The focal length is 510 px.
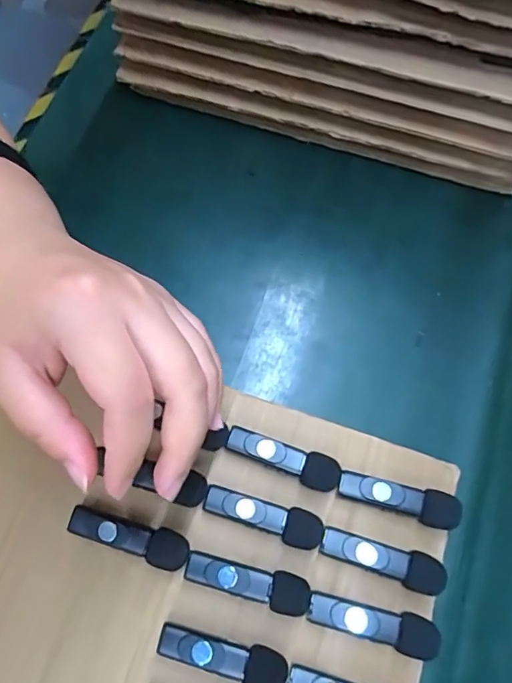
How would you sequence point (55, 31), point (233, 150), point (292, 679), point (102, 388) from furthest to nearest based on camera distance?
point (55, 31), point (233, 150), point (292, 679), point (102, 388)

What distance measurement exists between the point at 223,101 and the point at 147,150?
0.073 metres

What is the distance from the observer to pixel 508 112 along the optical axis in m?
0.315

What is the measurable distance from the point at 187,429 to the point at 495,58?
10.89 inches

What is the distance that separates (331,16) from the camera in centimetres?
30.7

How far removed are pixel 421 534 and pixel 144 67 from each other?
357mm

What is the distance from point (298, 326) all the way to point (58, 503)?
0.180 meters

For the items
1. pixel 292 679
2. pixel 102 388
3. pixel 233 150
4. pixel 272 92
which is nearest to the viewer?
pixel 102 388

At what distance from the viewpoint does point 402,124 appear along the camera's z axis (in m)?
0.344

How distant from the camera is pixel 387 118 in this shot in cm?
34.4

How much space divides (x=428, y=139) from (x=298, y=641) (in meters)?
0.315

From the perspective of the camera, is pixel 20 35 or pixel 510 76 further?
pixel 20 35

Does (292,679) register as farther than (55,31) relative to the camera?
No

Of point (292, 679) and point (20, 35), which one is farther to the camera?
point (20, 35)

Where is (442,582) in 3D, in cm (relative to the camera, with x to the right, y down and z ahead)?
(9.5, 12.4, 26.4)

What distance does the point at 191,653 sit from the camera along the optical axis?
245 millimetres

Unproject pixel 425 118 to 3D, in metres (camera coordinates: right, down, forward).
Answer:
(0.107, -0.142, 0.336)

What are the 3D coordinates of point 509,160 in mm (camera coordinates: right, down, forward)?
(163, -117, 343)

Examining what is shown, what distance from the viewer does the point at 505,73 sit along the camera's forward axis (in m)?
0.309

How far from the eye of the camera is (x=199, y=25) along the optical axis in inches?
12.76

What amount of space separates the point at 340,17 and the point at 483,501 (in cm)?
29.4

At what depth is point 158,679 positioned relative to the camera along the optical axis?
25.3 centimetres

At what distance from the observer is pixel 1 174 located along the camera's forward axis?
0.249m
